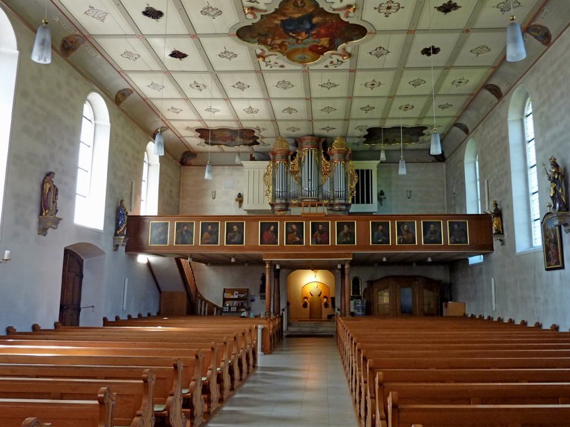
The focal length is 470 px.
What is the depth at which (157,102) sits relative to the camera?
1619 centimetres

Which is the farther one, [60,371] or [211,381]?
[211,381]

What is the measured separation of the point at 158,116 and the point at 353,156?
336 inches

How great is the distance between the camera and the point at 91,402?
3.60m

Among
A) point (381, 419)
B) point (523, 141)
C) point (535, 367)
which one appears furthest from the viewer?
point (523, 141)

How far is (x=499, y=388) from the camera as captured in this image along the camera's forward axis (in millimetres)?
3782

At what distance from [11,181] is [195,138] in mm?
10319

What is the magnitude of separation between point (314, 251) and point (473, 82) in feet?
23.5

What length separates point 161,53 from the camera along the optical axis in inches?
505

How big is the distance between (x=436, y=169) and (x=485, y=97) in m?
6.34

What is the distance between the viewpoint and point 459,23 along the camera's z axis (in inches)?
439

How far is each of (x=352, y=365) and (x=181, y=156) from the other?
15.5 meters

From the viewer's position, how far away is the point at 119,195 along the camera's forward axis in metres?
15.2

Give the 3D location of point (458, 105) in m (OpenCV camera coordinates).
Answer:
(5.91, -3.67, 16.01)

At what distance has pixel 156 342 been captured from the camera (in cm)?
824

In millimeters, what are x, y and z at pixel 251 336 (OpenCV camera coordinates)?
(-786, 2874, 11039)

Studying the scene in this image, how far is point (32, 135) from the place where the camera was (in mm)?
10840

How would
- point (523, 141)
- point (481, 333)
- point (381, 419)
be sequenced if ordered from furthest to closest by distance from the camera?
point (523, 141), point (481, 333), point (381, 419)

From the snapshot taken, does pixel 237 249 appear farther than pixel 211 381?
Yes

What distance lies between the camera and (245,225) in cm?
1585

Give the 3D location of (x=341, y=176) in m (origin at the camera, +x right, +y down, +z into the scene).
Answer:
(2.24, -1.46, 18.54)

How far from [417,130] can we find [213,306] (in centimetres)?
1149

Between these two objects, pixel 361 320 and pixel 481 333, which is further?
pixel 361 320
